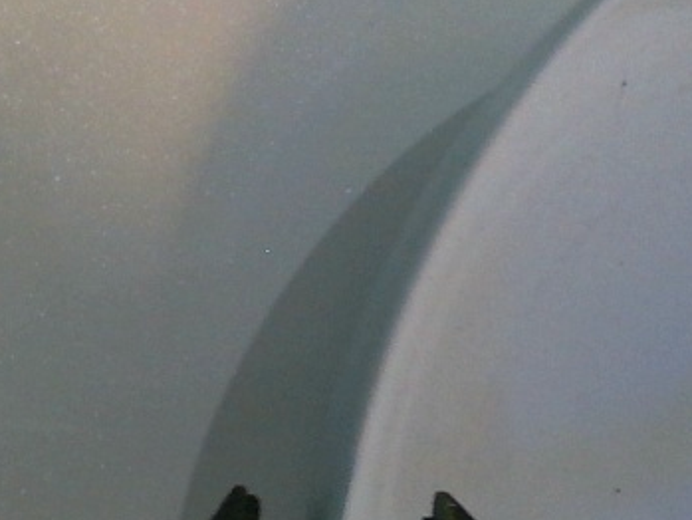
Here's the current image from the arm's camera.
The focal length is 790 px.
The spot at pixel column 230, row 342 lies at roughly 10.8 centimetres from the camera.
From where the picture was taken, the spot at pixel column 310, row 235 is about 11.2 centimetres away.
In this image, the depth of the spot at pixel column 195, row 237 is roughly 10.7 centimetres.
The spot at pixel column 227, row 219 is at a depth of 10.8 centimetres.
The spot at pixel column 135, row 465 appears at a camera distance of 10.5 centimetres.
From the viewpoint of this photo, the spot at pixel column 268, row 201 is 11.1 centimetres away.
